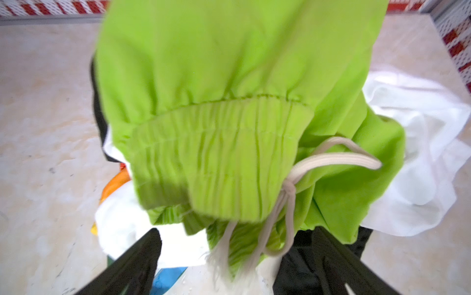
distance from fingertips to the black garment at pixel <296, 280>? Tell me briefly.
Roughly 146 mm.
Depth estimate for the cloth at pixel <404, 97>, please. Tell me briefly.
Looks like 176 mm.
Shift needed to aim at the cloth at pixel <404, 97>, excluding any forward motion? Tell me briefly.
Move the gripper 180 mm right and 50 mm up.
